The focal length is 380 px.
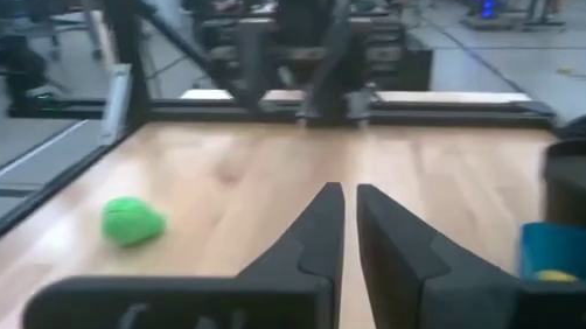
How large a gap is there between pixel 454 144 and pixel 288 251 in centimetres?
58.9

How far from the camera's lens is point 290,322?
3.6 cm

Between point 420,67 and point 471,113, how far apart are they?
1.94m

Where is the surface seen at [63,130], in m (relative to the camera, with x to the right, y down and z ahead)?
(-1.750, -0.266, 2.959)

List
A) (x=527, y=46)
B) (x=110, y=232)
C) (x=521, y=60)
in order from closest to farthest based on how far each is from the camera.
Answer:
(x=110, y=232) → (x=521, y=60) → (x=527, y=46)

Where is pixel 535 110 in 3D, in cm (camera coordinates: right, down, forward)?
(44.0, -9.8, 65.5)

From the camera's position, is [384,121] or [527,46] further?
[527,46]

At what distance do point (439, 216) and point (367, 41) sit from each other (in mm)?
229

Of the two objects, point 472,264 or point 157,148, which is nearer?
point 472,264

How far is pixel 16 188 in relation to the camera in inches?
86.89

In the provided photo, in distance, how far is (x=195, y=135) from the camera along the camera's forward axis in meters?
0.67

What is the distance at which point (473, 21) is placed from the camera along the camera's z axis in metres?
5.01

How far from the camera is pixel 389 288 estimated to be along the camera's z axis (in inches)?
3.17

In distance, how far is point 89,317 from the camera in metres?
0.04

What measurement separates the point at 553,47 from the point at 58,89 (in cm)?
522.2

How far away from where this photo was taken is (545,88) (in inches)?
124.26

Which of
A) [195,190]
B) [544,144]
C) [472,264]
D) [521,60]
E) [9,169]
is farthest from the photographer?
[521,60]

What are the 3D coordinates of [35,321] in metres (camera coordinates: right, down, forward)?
(-0.024, 0.015, 0.037)

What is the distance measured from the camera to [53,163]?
96.98 inches

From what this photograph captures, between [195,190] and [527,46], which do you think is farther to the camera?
[527,46]

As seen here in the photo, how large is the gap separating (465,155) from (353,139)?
176 millimetres

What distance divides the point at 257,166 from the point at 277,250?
49.5 centimetres

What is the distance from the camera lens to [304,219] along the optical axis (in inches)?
3.19
